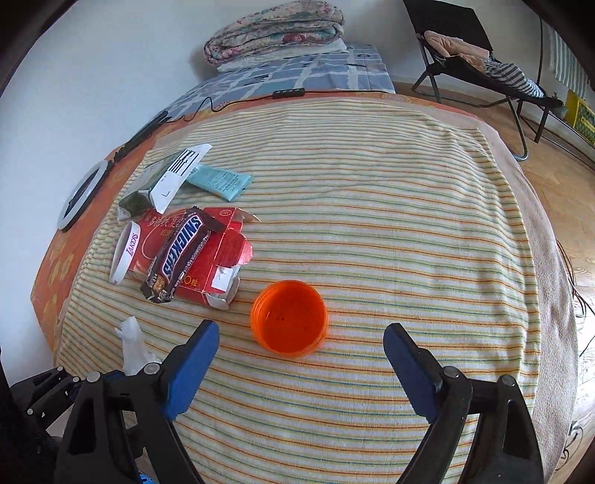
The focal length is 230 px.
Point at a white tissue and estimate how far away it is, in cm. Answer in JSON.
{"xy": [137, 355], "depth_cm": 11.2}
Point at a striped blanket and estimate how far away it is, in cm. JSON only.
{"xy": [383, 205], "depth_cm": 18.6}
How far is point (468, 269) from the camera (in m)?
0.147
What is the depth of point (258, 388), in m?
0.133
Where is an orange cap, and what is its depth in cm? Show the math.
Location: (288, 316)
Endpoints: (289, 280), (289, 356)
Size in the image = 356 - 280 = 76 px
Actual size ≈ 4.7 cm
Depth = focal length * actual size / size in the image = 230 * 4.7 / 76 = 14.2 cm
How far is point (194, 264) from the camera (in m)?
0.168
